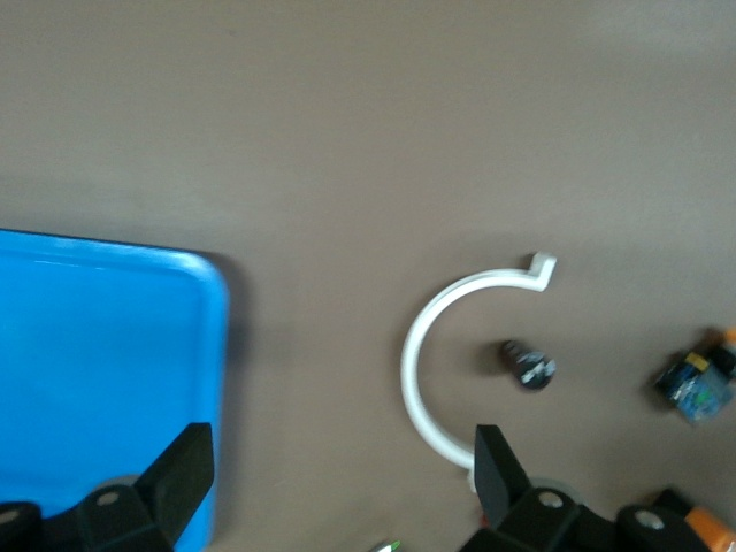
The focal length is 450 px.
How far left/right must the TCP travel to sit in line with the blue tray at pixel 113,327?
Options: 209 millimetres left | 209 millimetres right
209 millimetres left

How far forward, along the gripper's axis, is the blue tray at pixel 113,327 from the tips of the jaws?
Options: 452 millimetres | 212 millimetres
212 millimetres

